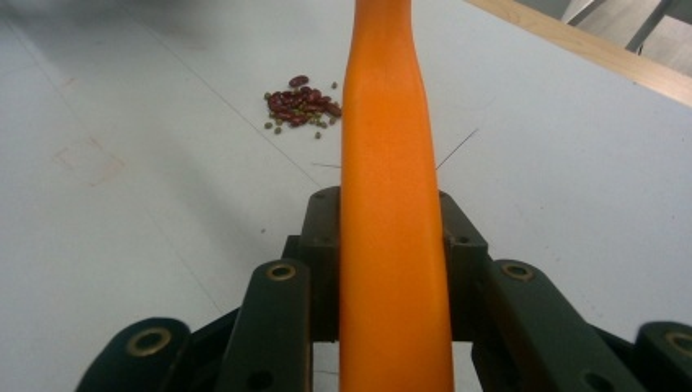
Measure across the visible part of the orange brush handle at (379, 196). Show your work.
Actual size ≈ 2.3 cm
Opposite edges: (341, 196), (438, 196)
Size in the image = 438 − 341 = 97 px
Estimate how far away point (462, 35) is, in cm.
35.5
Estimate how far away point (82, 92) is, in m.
0.273
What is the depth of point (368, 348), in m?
0.068
